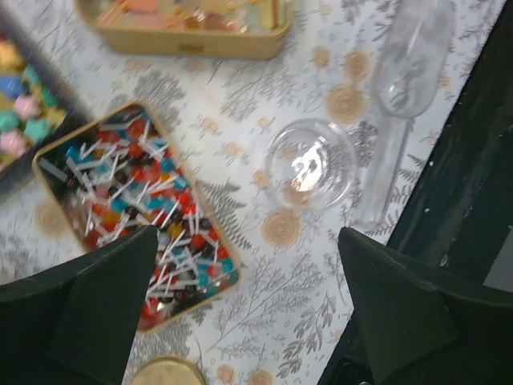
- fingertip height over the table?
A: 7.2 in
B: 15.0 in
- A
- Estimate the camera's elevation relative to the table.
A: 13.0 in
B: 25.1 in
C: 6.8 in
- A
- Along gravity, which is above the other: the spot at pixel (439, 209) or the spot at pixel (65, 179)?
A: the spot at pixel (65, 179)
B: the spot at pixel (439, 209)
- A
